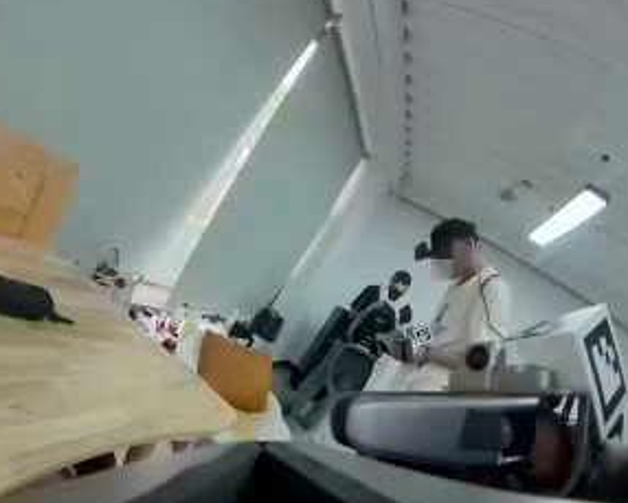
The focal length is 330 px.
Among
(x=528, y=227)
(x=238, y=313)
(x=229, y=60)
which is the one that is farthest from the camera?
(x=528, y=227)

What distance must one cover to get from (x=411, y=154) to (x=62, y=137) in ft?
12.175

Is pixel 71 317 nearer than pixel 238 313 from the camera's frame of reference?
Yes

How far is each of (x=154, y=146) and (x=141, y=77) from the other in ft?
0.997

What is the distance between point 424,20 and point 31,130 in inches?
95.10

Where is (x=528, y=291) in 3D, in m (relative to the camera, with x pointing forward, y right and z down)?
(4.184, 2.900, 0.481)

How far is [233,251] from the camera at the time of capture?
7.373ft

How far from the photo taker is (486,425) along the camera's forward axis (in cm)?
12.2

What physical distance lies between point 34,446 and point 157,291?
5.161ft

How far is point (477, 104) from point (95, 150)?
274.0cm

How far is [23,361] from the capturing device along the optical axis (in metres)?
0.338

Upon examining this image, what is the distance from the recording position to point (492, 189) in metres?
3.509

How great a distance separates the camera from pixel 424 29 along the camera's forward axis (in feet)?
7.043

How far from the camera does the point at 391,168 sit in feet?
13.680

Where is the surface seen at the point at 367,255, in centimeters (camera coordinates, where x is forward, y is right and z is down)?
(426.3, 68.9, 5.2)

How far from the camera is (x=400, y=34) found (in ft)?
7.453

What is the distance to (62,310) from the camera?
54.3 cm

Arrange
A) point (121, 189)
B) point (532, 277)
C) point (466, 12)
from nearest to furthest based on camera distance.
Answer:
1. point (121, 189)
2. point (466, 12)
3. point (532, 277)

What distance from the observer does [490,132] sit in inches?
108.74

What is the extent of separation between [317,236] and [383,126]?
1308 millimetres

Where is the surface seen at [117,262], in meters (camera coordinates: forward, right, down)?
(1.398, -0.930, 0.040)

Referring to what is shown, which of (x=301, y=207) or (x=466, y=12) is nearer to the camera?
(x=466, y=12)
